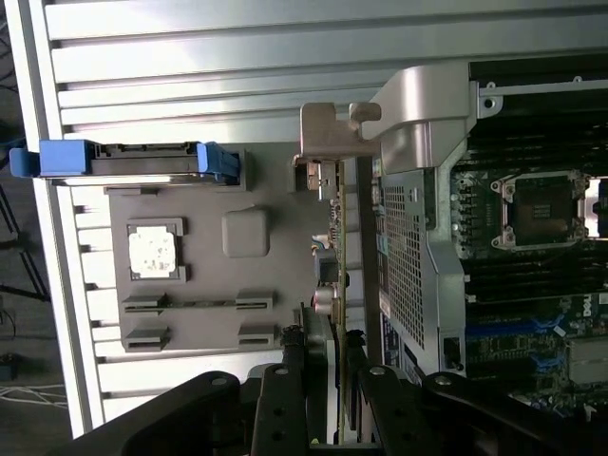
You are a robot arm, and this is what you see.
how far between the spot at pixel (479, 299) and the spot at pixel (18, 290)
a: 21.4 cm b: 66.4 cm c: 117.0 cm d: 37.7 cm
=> c
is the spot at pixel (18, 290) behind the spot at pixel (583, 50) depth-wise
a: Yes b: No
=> a
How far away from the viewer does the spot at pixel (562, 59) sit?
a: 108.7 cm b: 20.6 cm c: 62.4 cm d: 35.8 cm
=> b
